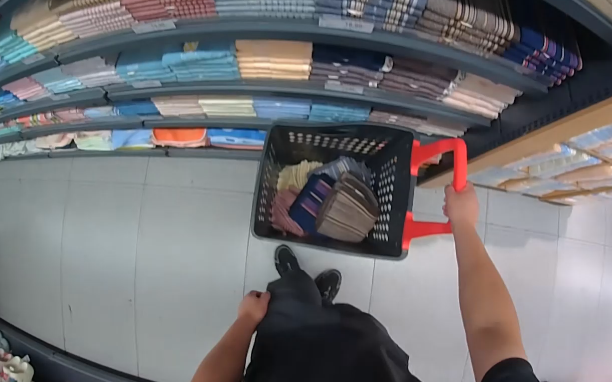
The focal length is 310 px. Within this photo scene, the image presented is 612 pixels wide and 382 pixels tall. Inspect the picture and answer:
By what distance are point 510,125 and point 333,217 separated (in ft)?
2.223

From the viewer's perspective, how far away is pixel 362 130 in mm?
987

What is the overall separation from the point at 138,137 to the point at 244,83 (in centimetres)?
79.2

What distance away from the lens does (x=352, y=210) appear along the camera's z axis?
3.476ft

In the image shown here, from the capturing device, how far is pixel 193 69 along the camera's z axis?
77.0cm

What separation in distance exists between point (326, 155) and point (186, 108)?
1.969 feet

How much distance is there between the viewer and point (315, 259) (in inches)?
56.80

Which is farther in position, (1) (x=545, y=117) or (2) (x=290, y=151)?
(2) (x=290, y=151)

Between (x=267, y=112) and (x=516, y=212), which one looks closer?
(x=267, y=112)

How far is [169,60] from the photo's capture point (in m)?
0.682

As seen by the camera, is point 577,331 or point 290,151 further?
point 577,331

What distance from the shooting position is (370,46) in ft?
2.095

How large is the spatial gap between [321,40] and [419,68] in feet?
0.801

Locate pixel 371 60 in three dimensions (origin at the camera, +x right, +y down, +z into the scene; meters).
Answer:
(0.150, -0.327, 0.701)

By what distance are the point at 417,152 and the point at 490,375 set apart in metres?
0.670

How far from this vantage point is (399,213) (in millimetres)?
895

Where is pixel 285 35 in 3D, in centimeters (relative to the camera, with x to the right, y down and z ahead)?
(-5.2, -34.5, 61.8)

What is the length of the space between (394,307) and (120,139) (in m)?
1.665

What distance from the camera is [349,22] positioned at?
0.521 m

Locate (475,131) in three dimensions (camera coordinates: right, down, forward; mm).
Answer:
(616, -242, 1010)

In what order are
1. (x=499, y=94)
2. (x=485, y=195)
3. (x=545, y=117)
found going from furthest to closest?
1. (x=485, y=195)
2. (x=499, y=94)
3. (x=545, y=117)

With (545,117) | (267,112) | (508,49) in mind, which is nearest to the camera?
(508,49)

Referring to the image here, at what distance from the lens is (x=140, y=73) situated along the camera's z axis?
0.782 meters
